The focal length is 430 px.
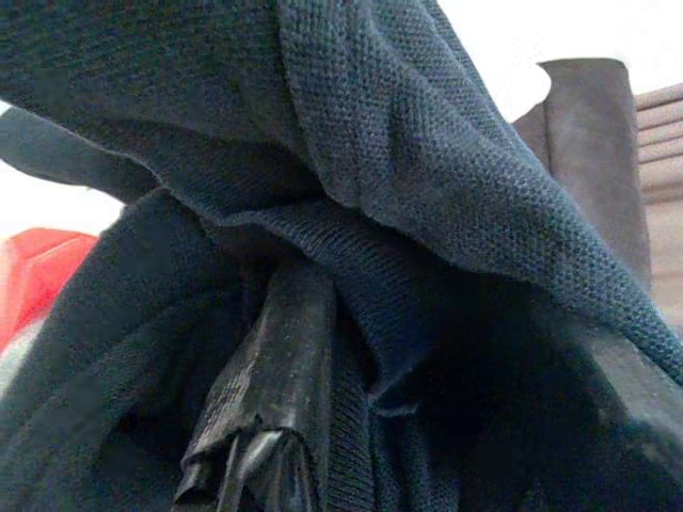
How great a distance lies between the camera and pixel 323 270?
83 millimetres

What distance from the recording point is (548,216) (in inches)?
2.38

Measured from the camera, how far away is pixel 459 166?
0.061 m

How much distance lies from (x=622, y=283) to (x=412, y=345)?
4.0 cm

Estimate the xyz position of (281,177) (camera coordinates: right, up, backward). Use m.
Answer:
(-0.011, 0.014, -0.081)

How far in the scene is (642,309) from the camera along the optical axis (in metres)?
0.062

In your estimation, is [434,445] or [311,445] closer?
[311,445]

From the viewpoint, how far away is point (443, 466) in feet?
0.299

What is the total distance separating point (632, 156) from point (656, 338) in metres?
1.065

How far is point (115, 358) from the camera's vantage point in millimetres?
91

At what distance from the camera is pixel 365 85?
61mm

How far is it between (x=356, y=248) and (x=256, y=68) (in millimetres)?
35

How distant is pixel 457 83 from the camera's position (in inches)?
2.69

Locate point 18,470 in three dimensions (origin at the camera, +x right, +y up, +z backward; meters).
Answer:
(-0.058, -0.039, -0.079)

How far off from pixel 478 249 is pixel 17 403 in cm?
9.2

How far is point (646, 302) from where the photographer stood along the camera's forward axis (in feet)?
0.207

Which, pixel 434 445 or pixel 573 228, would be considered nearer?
pixel 573 228

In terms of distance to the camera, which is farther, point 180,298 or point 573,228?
point 180,298

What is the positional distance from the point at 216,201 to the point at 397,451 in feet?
0.214

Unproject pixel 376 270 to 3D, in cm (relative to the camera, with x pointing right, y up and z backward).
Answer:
(0.7, -0.3, -8.1)
